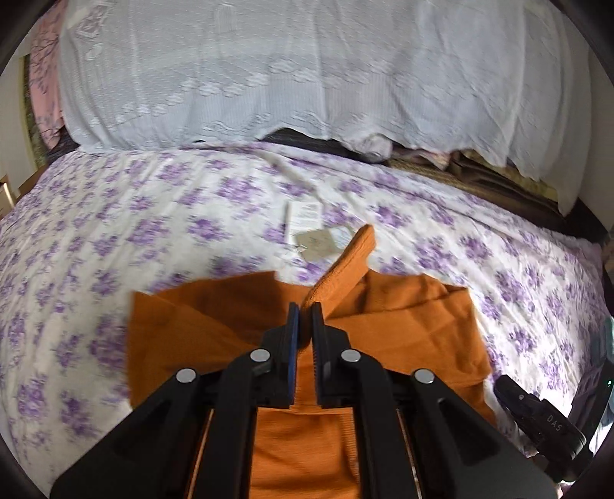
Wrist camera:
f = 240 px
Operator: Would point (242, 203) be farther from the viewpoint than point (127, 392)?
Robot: Yes.
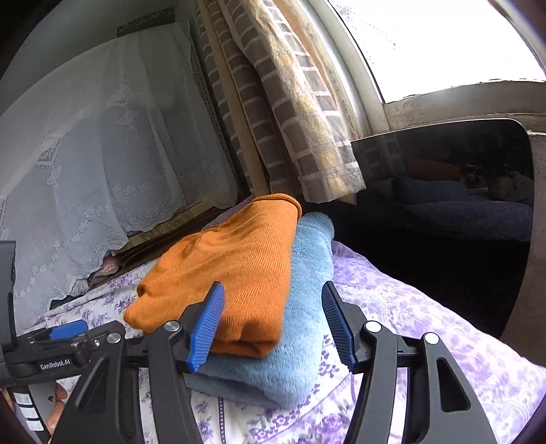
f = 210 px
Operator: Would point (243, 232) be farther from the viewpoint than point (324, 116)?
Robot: No.
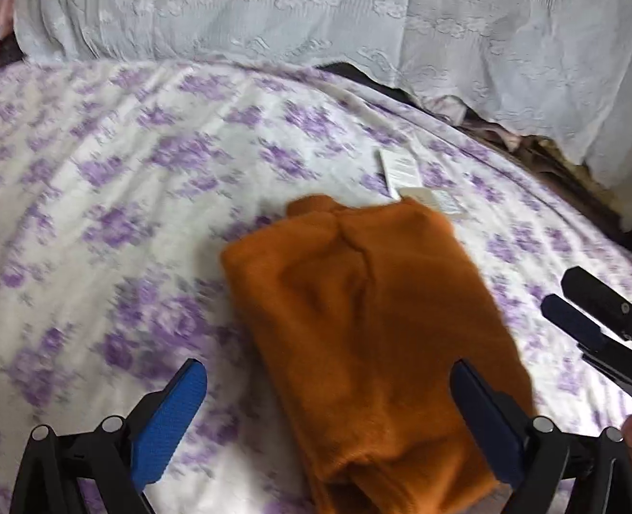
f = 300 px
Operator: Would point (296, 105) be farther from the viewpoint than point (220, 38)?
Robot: No.
